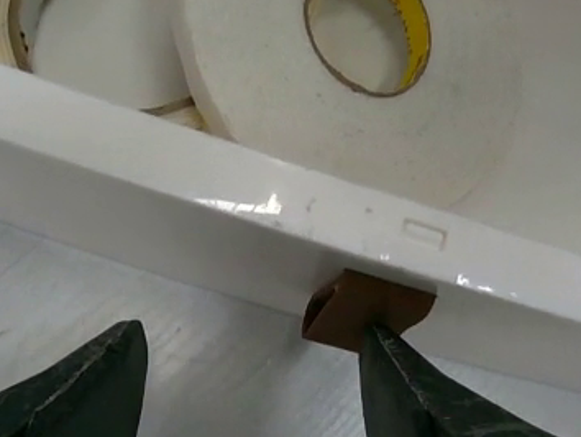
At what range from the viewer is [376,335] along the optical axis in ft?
0.43

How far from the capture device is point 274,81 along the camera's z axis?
168 millimetres

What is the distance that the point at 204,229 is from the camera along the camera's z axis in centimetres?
13.1

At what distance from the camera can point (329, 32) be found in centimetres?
21.5

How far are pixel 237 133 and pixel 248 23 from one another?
29 millimetres

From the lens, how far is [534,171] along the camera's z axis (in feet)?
0.72

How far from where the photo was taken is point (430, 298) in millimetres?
132

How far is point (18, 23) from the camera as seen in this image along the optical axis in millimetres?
175

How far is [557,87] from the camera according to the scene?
0.752 feet

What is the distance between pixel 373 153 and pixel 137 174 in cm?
8.1

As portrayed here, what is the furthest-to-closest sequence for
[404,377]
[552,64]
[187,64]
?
[552,64] > [187,64] > [404,377]

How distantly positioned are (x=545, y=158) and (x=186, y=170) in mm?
149

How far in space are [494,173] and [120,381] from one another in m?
0.14

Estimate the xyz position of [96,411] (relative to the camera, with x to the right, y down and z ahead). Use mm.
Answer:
(-34, 34, 109)

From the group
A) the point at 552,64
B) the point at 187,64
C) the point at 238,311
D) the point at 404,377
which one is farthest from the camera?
the point at 552,64

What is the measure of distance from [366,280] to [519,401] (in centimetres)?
9.6

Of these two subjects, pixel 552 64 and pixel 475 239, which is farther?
pixel 552 64

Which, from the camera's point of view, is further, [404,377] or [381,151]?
[381,151]

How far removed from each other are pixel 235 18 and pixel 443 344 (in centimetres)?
10.3

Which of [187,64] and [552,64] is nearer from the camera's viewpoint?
[187,64]

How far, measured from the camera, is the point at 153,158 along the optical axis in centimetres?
11.5

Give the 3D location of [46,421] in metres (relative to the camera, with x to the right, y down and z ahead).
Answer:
(-0.034, 0.028, 0.087)

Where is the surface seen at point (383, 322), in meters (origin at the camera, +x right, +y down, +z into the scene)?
(0.020, 0.023, 0.142)
